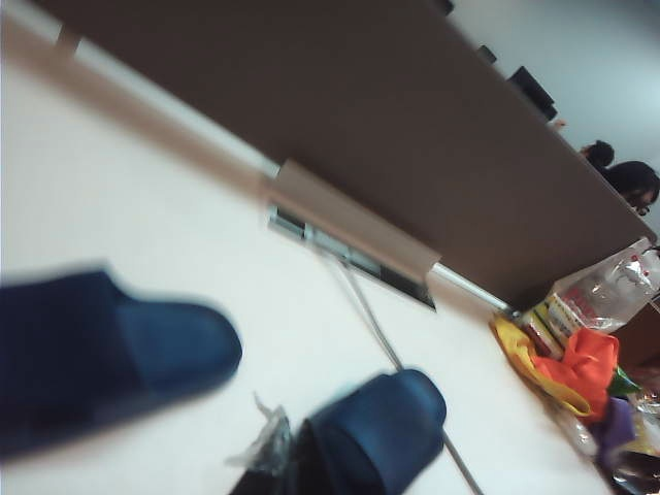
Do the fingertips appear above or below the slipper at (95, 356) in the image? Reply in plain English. The fingertips appear below the slipper at (95, 356) in the image.
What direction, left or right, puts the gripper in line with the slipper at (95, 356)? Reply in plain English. Compared with the jaws, the slipper at (95, 356) is off to the left.
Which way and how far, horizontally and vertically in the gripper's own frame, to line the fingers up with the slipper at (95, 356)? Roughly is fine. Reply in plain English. The in-plane displacement from the gripper axis to the slipper at (95, 356) amounts to 15 cm left and 13 cm down.
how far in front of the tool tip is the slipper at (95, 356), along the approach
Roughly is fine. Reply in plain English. Projected onto the approach axis, the distance from the fingertips to the slipper at (95, 356) comes to 16 cm.
